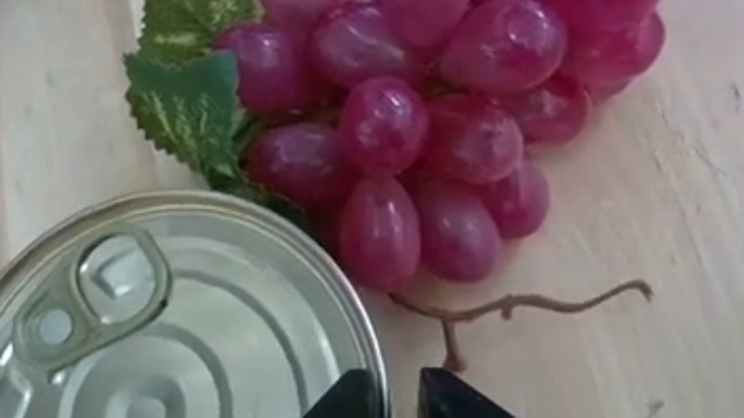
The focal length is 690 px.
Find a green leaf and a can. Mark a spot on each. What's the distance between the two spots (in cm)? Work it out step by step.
Green leaf: pixel (205, 1), depth ≈ 14.5 cm
Can: pixel (163, 334), depth ≈ 12.8 cm
Difference in the image plane ≈ 6.9 cm
Depth difference = 14.5 - 12.8 = 1.7 cm
Straight-line distance = √(difference in the image plane² + depth difference²) = √(6.9² + 1.7²) = 7.1 cm
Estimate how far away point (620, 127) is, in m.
0.156
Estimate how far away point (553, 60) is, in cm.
11.7
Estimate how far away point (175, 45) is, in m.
0.142
